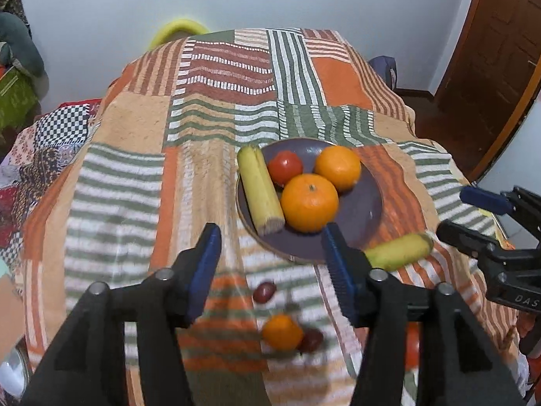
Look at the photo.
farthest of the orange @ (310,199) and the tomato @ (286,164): The tomato
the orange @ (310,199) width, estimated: 6.3 cm
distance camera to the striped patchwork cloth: 30.7 cm
